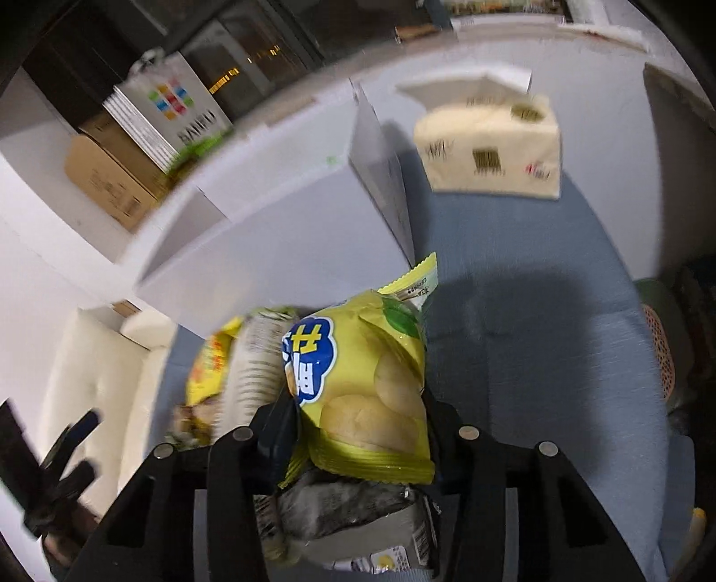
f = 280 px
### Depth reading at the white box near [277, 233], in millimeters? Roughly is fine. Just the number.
178

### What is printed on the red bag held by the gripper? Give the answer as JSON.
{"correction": "the bag held by the gripper is yellow, not red", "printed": "a blue patch with white and yellow characters, and pale yellow rounded food pieces"}

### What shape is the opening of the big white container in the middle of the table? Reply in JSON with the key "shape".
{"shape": "rectangular"}

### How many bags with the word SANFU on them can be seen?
Just one

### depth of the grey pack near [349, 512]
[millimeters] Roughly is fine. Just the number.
98

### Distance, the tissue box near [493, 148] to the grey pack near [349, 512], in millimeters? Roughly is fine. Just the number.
269

